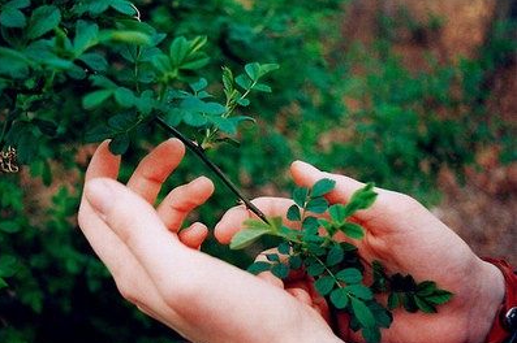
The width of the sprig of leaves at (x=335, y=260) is 0.071 m.
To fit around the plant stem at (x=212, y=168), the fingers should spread 0.004 m.
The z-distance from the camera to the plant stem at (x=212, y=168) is 0.342 m.
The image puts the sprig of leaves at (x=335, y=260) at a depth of 0.345 m.
